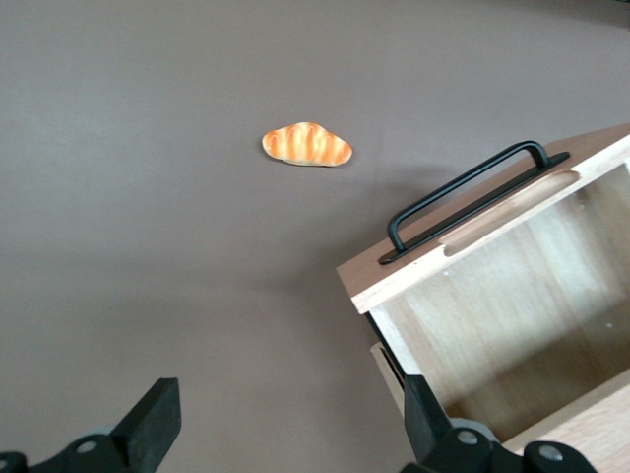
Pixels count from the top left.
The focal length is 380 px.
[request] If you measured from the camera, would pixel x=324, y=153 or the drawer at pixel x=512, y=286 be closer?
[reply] Should be the drawer at pixel x=512, y=286.
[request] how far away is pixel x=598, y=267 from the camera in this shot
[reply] The camera is 41.9 centimeters from pixel x=598, y=267.
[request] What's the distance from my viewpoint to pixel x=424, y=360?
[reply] Pixel x=424, y=360 sits about 42.2 centimeters away.
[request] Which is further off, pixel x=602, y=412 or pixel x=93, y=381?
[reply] That would be pixel x=93, y=381.
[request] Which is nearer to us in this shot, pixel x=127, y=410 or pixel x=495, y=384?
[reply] Pixel x=495, y=384 sits closer.
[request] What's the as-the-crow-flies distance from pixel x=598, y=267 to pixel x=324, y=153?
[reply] Best guess: 38.2 centimeters.
